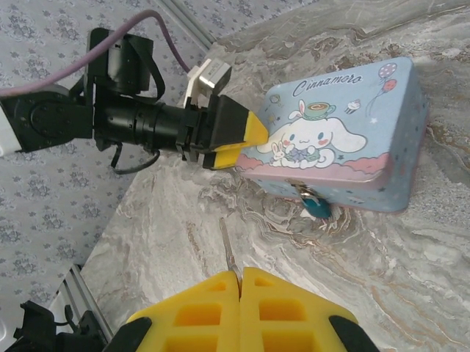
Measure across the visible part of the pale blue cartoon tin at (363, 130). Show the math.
Real size ≈ 16.1 cm
Endpoints: (258, 114), (421, 139)
Apparent size = √((421 - 258)² + (139 - 114)²) = 165 px
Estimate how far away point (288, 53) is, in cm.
52.7
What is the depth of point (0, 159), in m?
0.58
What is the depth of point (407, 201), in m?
0.26
